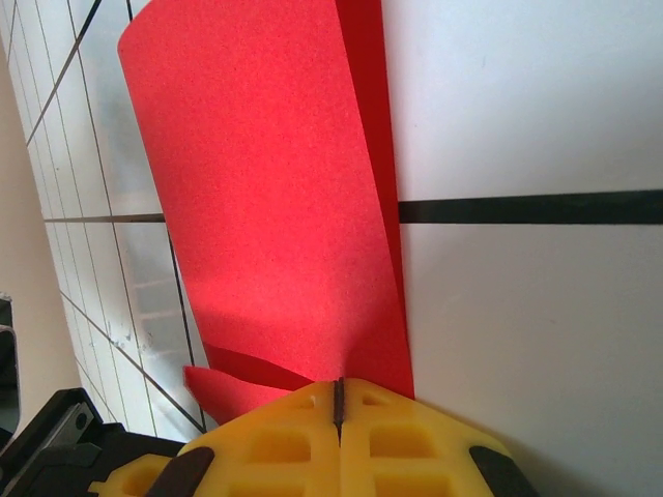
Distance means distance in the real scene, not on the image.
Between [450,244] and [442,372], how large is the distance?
0.02 m

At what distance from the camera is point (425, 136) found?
2.65 inches

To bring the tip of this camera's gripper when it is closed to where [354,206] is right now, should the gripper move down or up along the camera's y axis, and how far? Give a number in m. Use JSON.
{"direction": "up", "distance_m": 0.044}

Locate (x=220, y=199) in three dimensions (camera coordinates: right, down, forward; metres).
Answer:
(-0.034, -0.016, 0.125)

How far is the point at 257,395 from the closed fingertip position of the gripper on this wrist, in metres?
0.05

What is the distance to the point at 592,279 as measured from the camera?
5.2 centimetres

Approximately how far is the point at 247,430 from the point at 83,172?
0.28 meters

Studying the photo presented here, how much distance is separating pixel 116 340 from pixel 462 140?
32.4 centimetres

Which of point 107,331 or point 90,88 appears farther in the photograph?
point 107,331

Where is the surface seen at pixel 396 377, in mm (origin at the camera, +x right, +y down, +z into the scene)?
(13, 26, 84)

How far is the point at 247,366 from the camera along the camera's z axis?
5.45 inches

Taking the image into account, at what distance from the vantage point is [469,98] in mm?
60

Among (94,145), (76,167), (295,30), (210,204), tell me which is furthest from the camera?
(76,167)

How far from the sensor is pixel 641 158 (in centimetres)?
4.6

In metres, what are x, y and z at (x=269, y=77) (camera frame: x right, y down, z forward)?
(-0.014, -0.040, 0.093)

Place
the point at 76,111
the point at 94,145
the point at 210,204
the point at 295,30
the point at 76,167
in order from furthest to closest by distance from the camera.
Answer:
1. the point at 76,167
2. the point at 76,111
3. the point at 94,145
4. the point at 210,204
5. the point at 295,30

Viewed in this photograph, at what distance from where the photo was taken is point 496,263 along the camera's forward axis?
0.203ft

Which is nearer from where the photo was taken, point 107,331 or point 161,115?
point 161,115

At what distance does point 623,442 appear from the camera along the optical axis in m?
0.05

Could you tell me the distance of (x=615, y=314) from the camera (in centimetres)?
5.1

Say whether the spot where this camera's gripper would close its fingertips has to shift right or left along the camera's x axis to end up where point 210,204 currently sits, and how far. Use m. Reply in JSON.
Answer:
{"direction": "left", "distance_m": 0.040}

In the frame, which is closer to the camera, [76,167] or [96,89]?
[96,89]

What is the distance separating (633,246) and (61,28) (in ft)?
1.05

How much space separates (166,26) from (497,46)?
0.10 m

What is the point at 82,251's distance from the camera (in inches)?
14.01

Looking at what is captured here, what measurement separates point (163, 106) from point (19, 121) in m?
0.57

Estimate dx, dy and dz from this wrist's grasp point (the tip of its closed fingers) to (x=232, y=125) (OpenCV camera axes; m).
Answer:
(-0.029, -0.069, 0.017)
